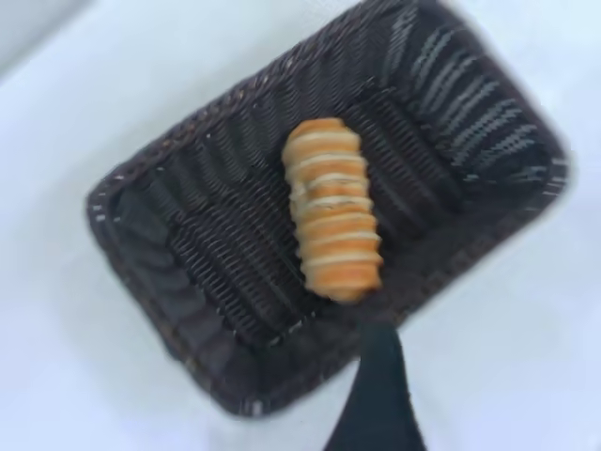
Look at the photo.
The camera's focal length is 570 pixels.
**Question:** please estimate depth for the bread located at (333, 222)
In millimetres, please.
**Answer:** 460

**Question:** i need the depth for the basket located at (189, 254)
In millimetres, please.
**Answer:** 503

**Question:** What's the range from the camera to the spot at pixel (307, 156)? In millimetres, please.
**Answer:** 476

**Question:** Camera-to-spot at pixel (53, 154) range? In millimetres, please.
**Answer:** 501

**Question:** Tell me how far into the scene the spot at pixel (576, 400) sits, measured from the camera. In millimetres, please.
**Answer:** 499

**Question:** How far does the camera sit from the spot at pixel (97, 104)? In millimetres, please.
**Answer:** 519

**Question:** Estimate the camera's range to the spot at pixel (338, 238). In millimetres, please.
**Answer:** 458

